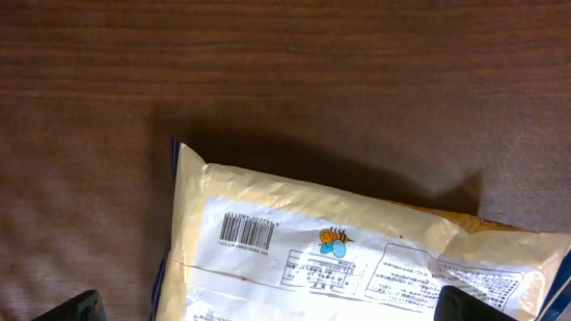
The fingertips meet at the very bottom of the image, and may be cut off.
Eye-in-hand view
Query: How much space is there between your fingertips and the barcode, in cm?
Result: 7.2
